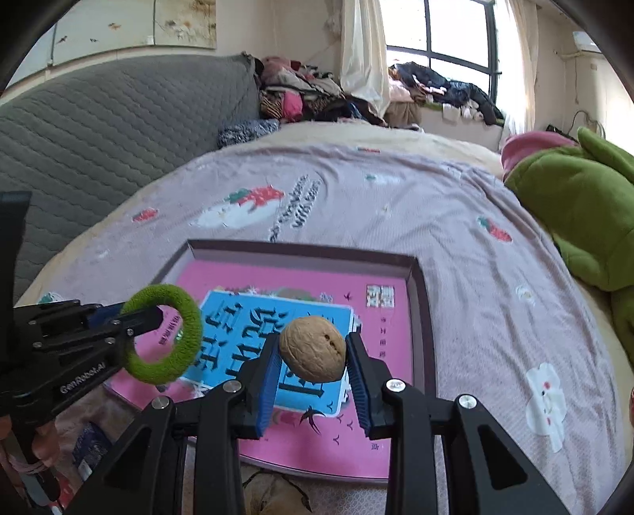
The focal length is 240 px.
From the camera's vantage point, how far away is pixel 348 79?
63.95 inches

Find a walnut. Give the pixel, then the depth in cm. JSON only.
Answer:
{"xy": [313, 349], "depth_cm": 10.1}

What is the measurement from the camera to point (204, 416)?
6.2 cm

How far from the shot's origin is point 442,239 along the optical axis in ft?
1.075

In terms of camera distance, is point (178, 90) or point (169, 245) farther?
point (178, 90)

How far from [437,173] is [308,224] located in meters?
0.400

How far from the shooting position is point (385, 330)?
8.82 inches

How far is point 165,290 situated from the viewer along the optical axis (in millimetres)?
160

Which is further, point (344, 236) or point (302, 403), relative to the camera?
point (344, 236)

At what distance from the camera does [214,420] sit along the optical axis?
0.200ft

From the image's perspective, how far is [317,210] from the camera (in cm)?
39.9

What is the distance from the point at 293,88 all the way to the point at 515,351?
1.877 m

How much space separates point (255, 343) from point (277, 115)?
159.2 centimetres

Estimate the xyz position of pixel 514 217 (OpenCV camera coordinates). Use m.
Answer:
(0.400, -0.121, 0.355)

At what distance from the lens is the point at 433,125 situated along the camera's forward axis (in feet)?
6.340

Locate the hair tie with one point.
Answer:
(186, 337)

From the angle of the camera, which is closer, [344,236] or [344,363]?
[344,363]

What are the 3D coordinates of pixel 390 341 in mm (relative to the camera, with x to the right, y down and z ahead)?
(71, 60, 214)

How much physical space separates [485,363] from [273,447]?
0.677 feet
